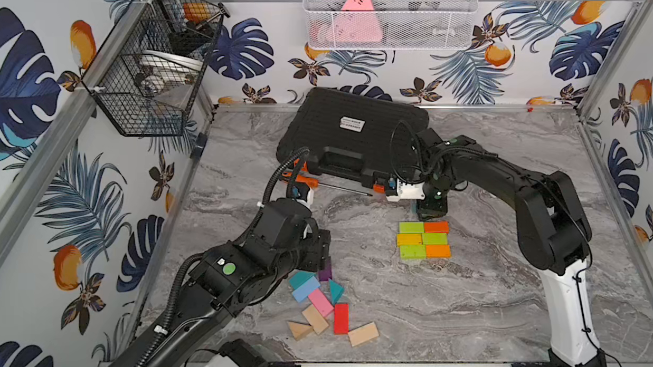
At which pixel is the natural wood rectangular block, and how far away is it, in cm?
(358, 335), 81.5 cm
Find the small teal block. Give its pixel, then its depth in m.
(336, 292), 0.861 m
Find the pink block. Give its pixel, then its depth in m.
(321, 301), 0.857 m
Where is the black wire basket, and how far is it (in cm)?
(147, 77), 84.8 cm
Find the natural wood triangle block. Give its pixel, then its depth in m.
(298, 329), 0.811 m
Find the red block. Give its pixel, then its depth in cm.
(341, 309), 84.5 cm
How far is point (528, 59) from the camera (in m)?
1.140
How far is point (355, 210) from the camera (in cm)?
101.3
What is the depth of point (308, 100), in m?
1.161
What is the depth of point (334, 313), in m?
0.843
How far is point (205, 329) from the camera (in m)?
0.471
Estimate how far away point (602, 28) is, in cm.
106.1
